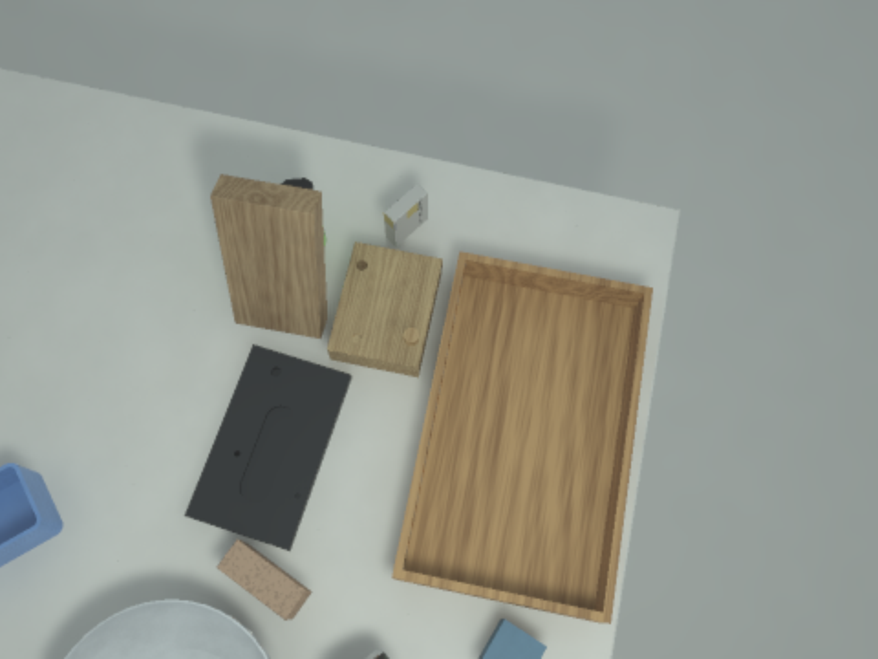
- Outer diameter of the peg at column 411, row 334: 0.014 meters
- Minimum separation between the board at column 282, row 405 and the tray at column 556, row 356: 0.078 meters
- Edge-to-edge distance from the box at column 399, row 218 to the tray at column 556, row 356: 0.060 meters
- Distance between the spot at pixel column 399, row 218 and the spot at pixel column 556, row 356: 0.199 meters
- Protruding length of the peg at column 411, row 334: 0.012 meters
